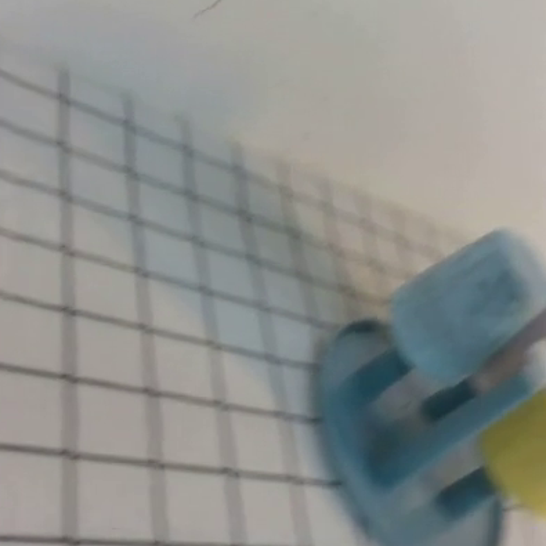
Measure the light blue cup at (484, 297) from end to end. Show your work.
Real span ≈ 10.7 cm
Edges: (401, 353), (539, 261)
Span in pixels = √((539 - 401)² + (353 - 261)²) = 166 px
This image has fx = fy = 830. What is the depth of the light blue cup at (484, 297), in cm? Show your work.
Depth = focal length × real span / span in pixels = 830 × 10.7 / 166 = 53.5 cm
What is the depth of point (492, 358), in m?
0.556
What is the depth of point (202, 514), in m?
0.434
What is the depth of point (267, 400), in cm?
52.4
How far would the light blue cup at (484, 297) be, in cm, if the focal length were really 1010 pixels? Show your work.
Depth = focal length × real span / span in pixels = 1010 × 10.7 / 166 = 65.1 cm
